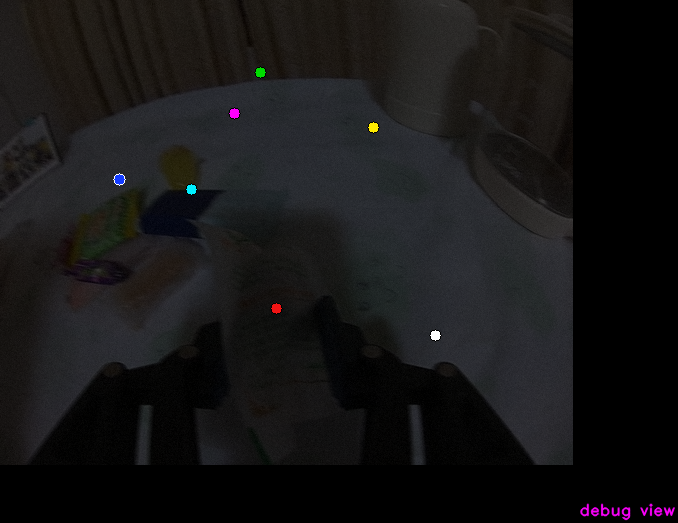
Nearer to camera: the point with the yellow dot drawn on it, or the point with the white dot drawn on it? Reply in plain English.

Between the point with the yellow dot drawn on it and the point with the white dot drawn on it, the one more in the foreground is the point with the white dot drawn on it.

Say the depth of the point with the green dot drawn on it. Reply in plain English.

The z-distance from the camera to the point with the green dot drawn on it is 766 millimeters.

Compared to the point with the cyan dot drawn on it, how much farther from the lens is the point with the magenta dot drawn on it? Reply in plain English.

With the point with the cyan dot drawn on it set to zero depth, the point with the magenta dot drawn on it sits at 145 millimeters.

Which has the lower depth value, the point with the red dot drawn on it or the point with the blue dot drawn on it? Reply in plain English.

Of the point with the red dot drawn on it and the point with the blue dot drawn on it, the one in front from the camera's view is the point with the red dot drawn on it.

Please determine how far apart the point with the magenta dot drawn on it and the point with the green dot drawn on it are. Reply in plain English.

The real-world distance between the point with the magenta dot drawn on it and the point with the green dot drawn on it is approximately 549 millimeters.

